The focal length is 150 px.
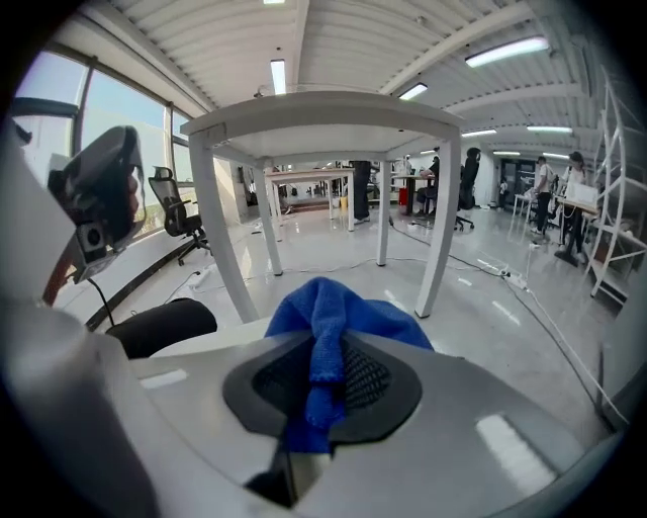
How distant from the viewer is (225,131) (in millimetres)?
272

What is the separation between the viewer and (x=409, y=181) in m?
2.581

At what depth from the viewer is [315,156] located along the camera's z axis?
2.432 feet

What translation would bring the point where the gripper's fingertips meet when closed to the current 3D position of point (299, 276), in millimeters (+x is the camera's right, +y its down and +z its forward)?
(-170, 93, 861)

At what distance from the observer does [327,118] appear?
0.286 m

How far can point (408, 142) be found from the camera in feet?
1.705

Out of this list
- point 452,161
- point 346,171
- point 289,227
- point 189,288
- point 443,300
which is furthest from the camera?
point 289,227

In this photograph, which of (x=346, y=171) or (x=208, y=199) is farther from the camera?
(x=346, y=171)

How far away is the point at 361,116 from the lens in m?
0.286

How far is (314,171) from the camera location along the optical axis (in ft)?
4.829

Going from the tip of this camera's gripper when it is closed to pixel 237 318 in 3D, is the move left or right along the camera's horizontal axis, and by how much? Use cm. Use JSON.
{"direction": "left", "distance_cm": 43.6}

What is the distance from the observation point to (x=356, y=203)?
1.976 metres

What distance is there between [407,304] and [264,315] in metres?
0.689

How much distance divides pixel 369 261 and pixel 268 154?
0.929 m

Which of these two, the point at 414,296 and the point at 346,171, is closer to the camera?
the point at 414,296

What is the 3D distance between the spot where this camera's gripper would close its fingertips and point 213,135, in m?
0.476

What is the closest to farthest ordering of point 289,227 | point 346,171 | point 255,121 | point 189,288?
1. point 255,121
2. point 189,288
3. point 346,171
4. point 289,227

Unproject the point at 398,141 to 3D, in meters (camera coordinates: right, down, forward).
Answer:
(0.303, -0.479, 0.527)

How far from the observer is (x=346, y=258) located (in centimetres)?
117.2

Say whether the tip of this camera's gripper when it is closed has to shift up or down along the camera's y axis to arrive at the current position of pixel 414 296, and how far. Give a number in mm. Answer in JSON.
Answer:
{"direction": "down", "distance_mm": 167}

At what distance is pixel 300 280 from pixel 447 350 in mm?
810

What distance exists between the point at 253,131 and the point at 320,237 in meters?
1.408

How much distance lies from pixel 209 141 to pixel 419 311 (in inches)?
36.42

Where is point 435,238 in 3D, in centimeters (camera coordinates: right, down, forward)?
(37.0, -5.4, 46.0)

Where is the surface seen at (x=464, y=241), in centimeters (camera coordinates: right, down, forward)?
(149.9, -13.8, 133.6)

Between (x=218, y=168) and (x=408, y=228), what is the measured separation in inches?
143.64

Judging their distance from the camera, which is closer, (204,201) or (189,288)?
(204,201)
